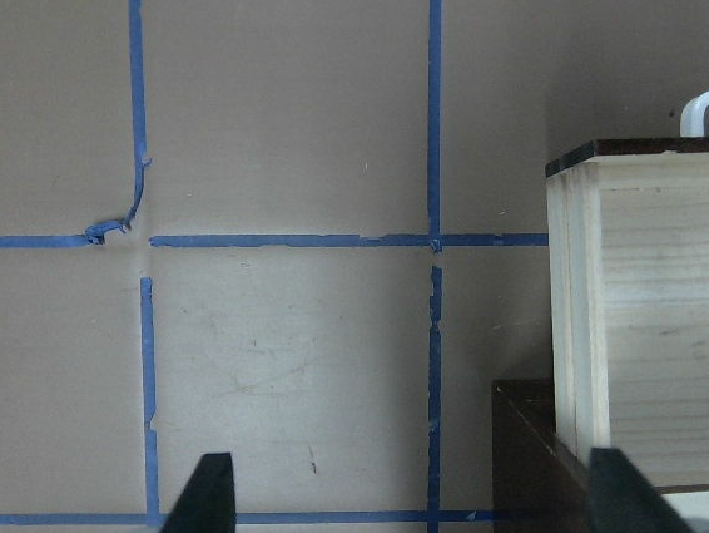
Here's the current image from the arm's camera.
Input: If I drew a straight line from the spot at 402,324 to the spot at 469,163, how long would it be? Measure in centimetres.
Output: 14
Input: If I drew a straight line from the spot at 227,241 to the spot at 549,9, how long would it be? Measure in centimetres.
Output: 32
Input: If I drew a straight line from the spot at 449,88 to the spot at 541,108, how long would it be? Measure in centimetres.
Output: 8
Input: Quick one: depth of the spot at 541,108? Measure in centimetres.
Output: 46
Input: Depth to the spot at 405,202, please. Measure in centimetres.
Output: 47
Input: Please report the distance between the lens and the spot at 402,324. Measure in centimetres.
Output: 48
